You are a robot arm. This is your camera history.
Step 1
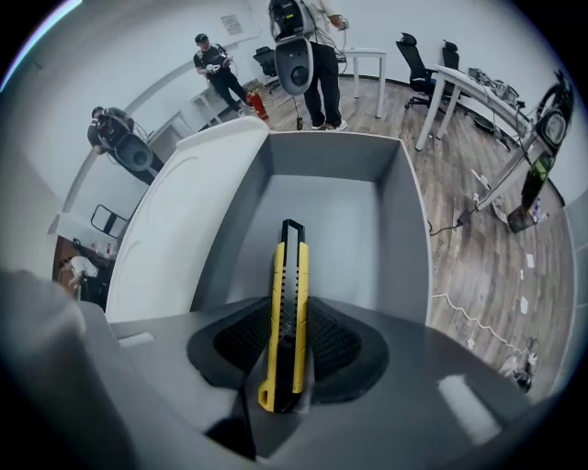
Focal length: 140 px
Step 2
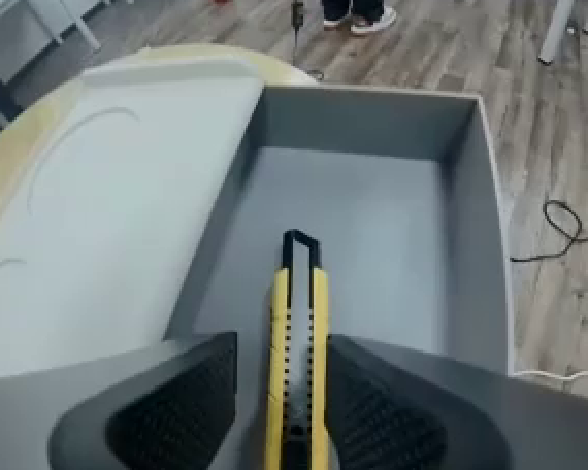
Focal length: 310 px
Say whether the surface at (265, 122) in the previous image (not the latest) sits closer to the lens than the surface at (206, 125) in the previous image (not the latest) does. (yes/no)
Yes
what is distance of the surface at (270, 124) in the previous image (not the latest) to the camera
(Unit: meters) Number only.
1.50
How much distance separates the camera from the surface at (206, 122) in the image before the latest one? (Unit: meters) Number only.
2.08
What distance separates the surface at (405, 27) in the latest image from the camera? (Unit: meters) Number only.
1.19
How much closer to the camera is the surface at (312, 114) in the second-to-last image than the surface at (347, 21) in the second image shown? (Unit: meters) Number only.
0.20
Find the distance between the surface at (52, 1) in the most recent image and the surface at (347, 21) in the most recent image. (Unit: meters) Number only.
2.58
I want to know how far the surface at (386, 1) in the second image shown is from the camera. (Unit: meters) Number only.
1.31
